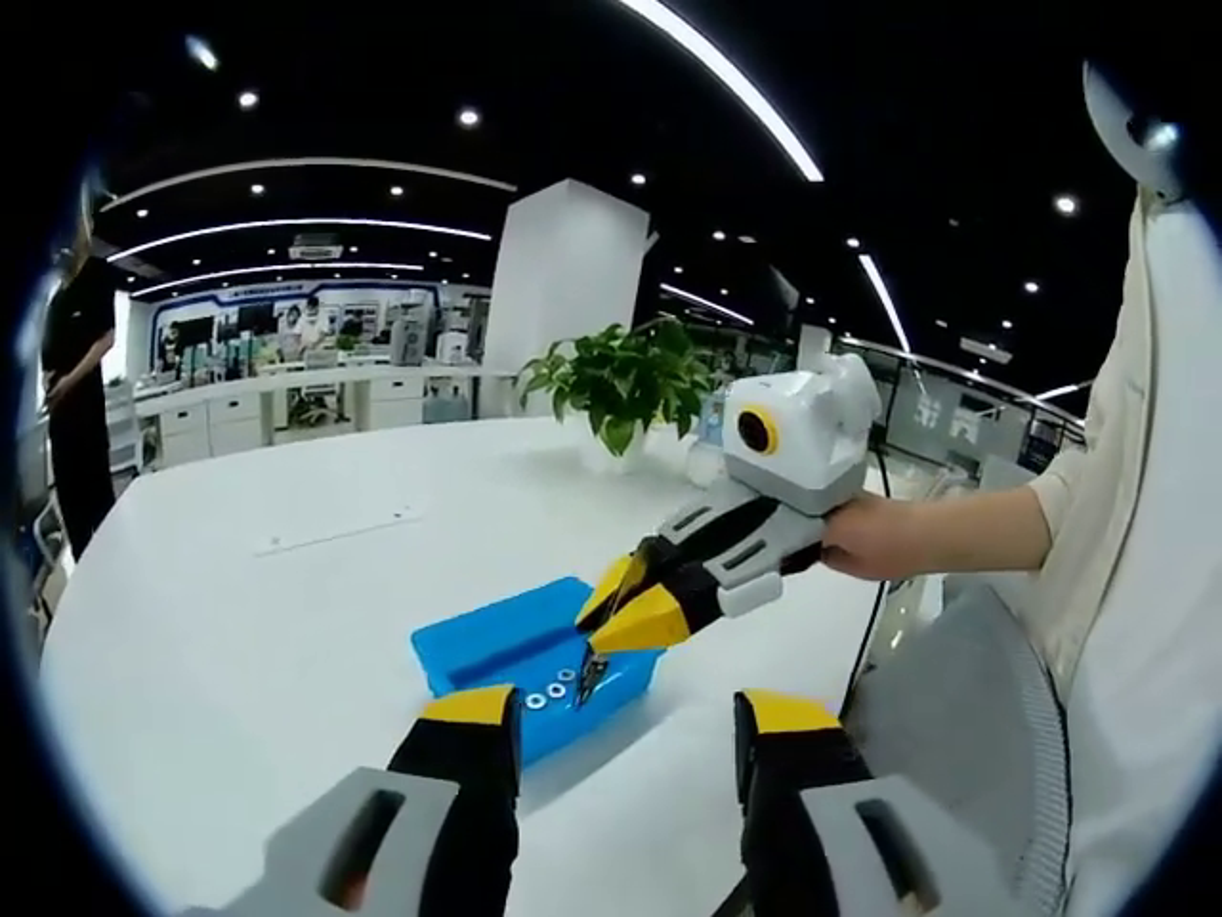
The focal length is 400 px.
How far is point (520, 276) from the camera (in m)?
2.801
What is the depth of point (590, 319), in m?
2.899
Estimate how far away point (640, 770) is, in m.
0.233
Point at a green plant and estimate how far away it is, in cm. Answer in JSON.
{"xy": [634, 377], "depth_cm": 70.8}
